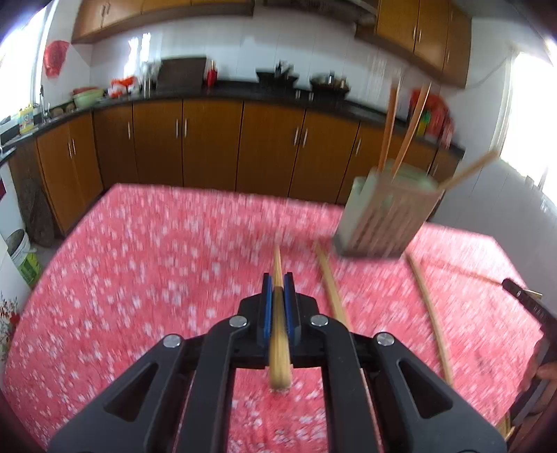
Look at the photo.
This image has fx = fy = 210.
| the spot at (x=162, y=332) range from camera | 0.2 meters |
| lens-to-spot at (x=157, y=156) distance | 1.3 meters |
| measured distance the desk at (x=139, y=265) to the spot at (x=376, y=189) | 0.3 meters |
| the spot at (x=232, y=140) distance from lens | 1.3 meters |
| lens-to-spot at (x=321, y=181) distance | 1.5 meters |
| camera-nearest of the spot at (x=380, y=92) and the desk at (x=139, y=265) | the desk at (x=139, y=265) |
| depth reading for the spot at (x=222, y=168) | 1.4 meters |
